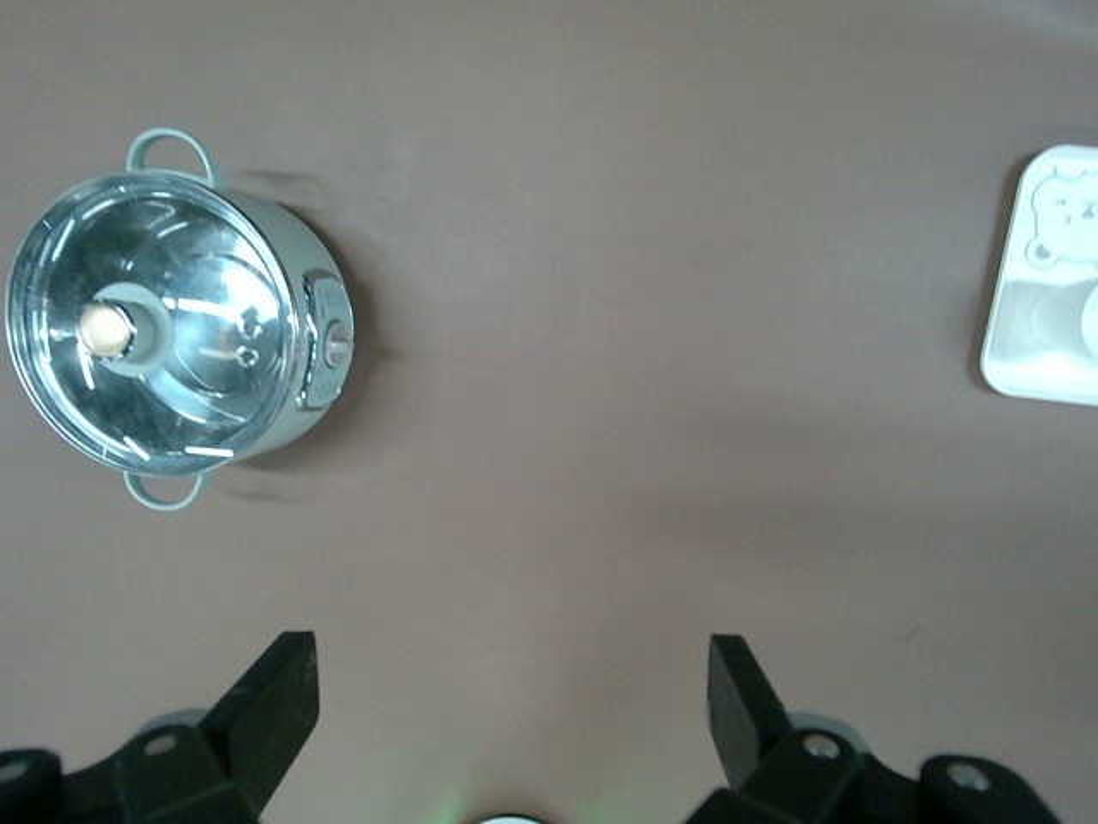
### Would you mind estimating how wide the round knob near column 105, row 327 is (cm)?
4.0 centimetres

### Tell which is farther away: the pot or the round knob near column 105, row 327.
the pot

